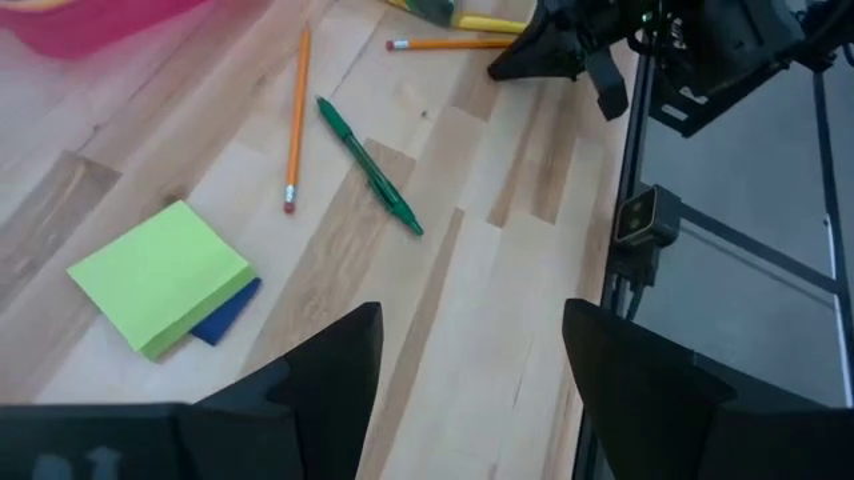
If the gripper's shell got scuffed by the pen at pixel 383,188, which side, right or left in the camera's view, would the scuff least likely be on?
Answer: right
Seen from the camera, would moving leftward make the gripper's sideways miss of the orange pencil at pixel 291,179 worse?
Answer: no
